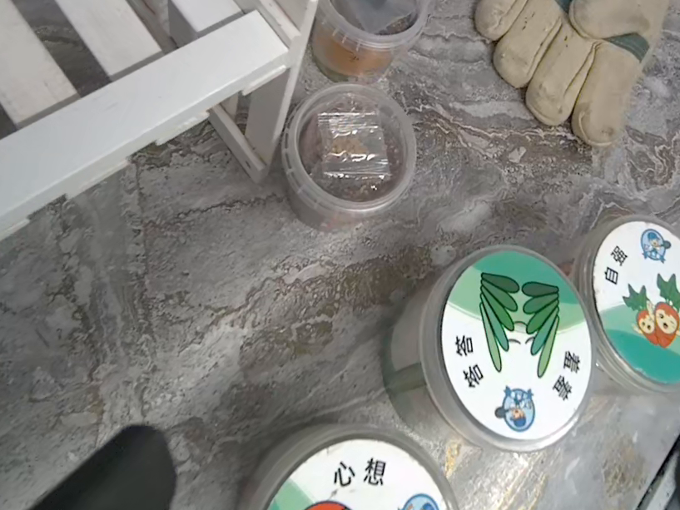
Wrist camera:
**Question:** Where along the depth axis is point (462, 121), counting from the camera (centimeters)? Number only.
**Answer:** 37.3

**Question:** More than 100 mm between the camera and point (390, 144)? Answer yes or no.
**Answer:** Yes.

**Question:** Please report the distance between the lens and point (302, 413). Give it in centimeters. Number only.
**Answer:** 31.7

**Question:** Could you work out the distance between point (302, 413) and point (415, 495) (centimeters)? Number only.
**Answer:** 9.7

